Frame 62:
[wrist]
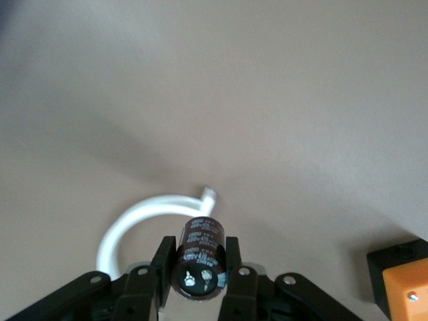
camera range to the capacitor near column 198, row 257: 13.1 cm
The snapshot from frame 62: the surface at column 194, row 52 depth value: 25.3 cm
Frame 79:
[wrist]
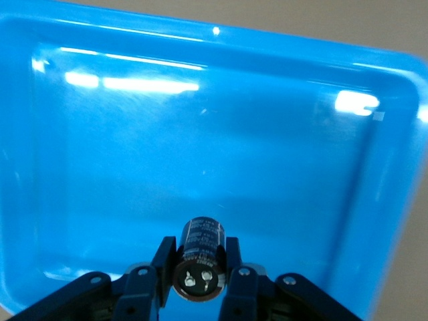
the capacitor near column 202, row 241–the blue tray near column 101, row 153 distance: 13.1 cm
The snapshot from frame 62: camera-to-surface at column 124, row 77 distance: 25.7 cm
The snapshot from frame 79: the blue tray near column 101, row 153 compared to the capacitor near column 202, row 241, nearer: The capacitor
